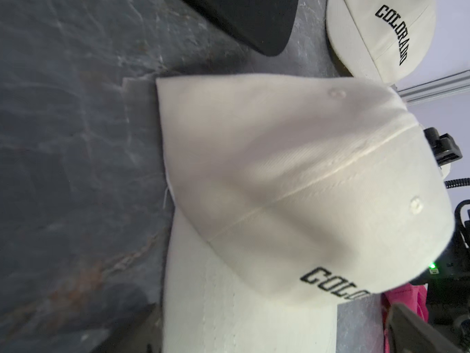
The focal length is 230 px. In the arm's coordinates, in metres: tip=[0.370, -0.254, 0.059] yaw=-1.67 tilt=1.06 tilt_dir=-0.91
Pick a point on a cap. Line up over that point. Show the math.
Cap: pixel (381, 16)
Spot straight below the gripper: (224, 303)
Gap right in the picture ≈ 0.190 m
Gap up in the picture ≈ 0.266 m
Picture right, in the arm's axes = (cos(yaw), sin(yaw)) = (cos(-1.67), sin(-1.67)) = (-0.099, -0.995)
Picture up, in the arm's axes = (-sin(yaw), cos(yaw)) = (0.995, -0.099)
Move = gap right * picture right + gap up * picture up = 0.190 * (-0.099, -0.995) + 0.266 * (0.995, -0.099) = (0.246, -0.215) m
Goal = tip + move = (0.370, -0.254) + (0.246, -0.215) = (0.616, -0.469) m
Length of the move = sqrt(0.246^2 + (-0.215)^2) = 0.327 m
Lined up before moving (within 0.02 m)? 0.327 >= 0.02, so no
